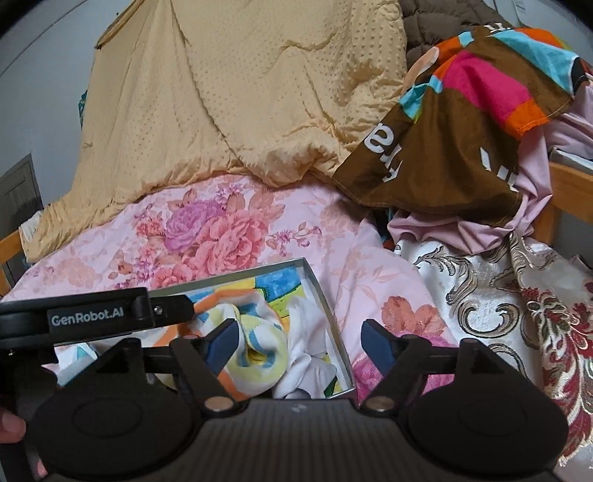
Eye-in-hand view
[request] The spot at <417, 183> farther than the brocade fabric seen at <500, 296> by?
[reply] 11.7 cm
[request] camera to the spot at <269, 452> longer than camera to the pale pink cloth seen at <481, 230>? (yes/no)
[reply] no
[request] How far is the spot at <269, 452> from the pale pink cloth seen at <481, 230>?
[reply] 32.7 cm
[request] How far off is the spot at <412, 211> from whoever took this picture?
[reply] 35.1 cm
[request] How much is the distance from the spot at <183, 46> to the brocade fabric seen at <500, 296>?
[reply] 104.9 cm
